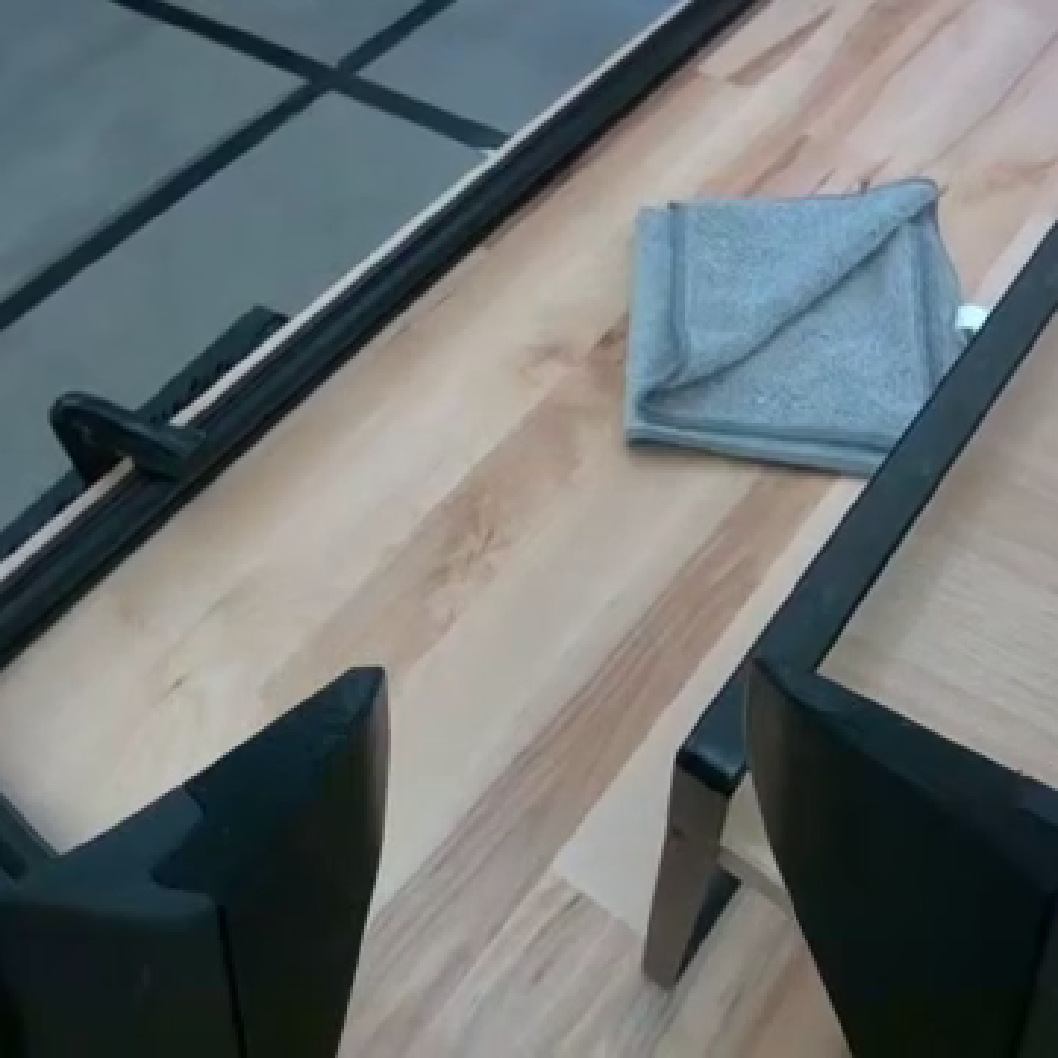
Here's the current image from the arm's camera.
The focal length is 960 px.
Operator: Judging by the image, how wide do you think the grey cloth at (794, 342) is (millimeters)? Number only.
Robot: 146
